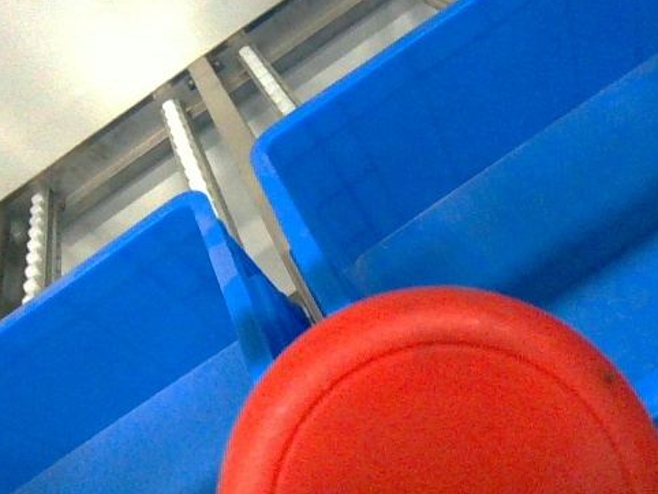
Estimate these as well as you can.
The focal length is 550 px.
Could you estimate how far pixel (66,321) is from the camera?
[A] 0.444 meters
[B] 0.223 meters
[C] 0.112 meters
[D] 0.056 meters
[A] 0.444 meters
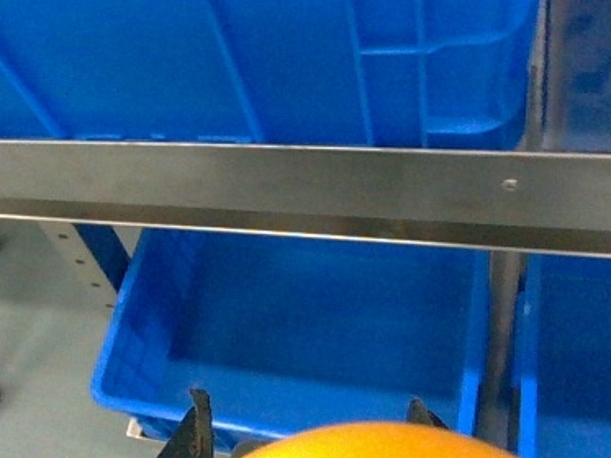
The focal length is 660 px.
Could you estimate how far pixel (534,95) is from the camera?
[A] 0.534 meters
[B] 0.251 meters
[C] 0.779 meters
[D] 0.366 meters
[D] 0.366 meters
